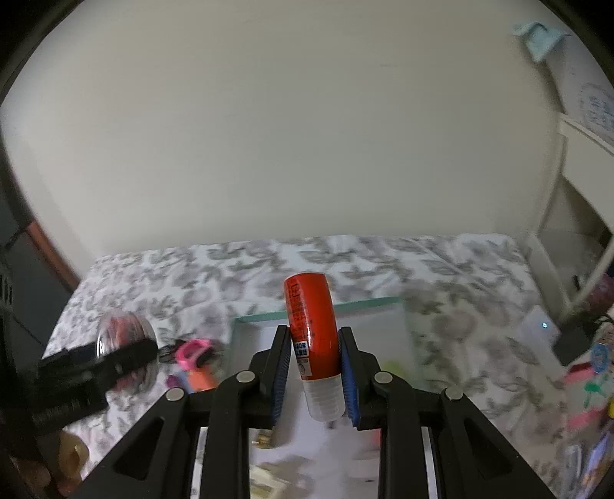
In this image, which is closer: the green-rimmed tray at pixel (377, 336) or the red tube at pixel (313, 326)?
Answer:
The red tube.
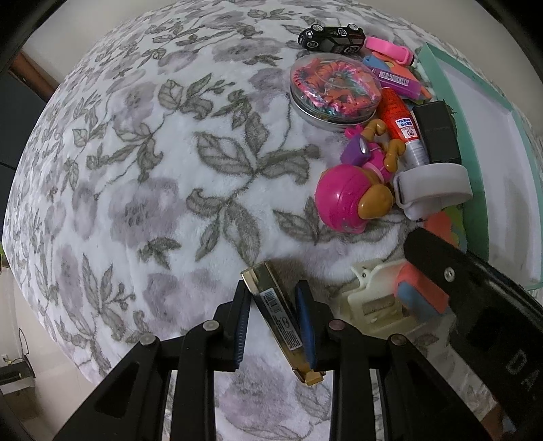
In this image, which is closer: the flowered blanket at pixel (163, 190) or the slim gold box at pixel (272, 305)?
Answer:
The slim gold box.
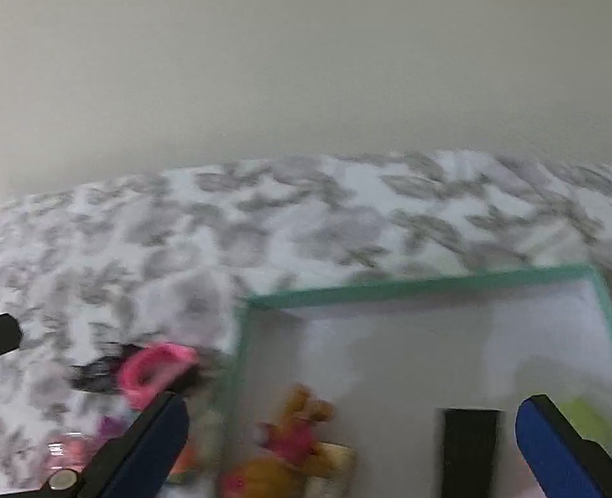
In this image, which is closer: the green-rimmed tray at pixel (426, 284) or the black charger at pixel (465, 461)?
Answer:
The black charger.
